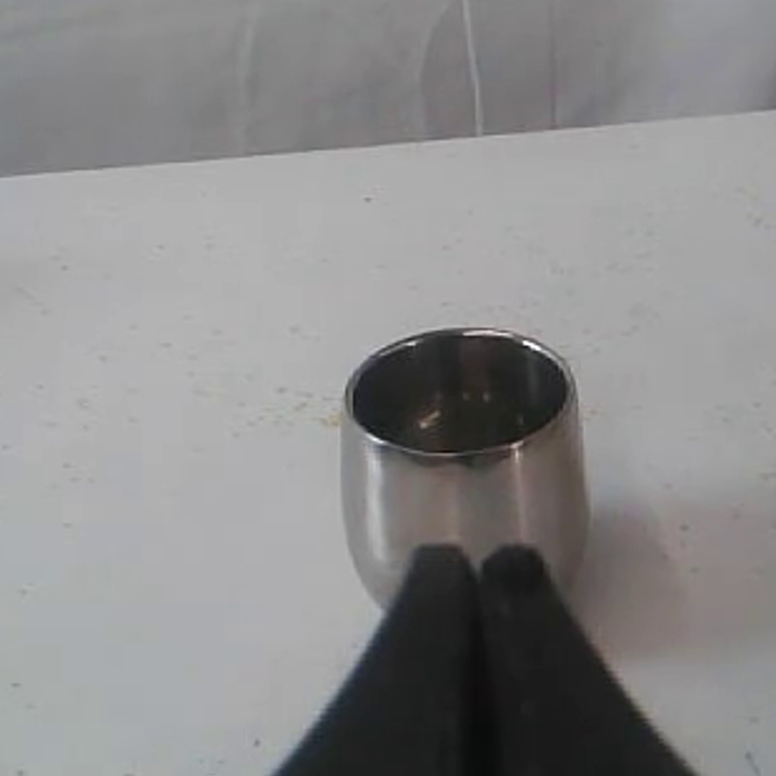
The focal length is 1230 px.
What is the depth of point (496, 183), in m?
0.665
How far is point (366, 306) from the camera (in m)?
0.557
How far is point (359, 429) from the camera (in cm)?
33.4
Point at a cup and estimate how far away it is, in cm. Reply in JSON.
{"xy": [459, 419], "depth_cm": 38.6}
